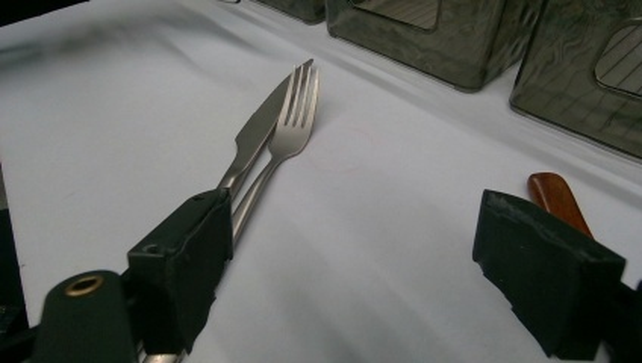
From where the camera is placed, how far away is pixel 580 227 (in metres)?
0.14

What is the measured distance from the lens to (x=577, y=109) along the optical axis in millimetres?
169

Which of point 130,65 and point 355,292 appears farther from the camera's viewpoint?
point 130,65

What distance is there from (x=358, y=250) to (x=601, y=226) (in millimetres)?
105

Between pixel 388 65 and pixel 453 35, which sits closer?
pixel 453 35

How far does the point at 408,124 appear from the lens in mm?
200

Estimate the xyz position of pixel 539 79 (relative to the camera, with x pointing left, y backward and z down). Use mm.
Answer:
(-118, -176, -55)

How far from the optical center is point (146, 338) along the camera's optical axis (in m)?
0.06

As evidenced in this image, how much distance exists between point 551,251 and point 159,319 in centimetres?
7.8

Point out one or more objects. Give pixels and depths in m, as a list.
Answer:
- brown-handled utensil (557, 194): 0.146 m
- steel knife (261, 129): 0.207 m

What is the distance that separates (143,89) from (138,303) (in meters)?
0.26

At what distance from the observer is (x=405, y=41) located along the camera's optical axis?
0.23m

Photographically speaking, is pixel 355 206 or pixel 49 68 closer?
pixel 355 206

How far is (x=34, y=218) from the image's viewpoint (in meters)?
0.19

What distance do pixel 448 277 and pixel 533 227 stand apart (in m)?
0.07

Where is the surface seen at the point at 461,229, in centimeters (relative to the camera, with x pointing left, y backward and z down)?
(-6.3, -14.8, 2.2)

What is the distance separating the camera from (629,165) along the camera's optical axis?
0.16m

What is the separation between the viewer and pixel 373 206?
16.3cm
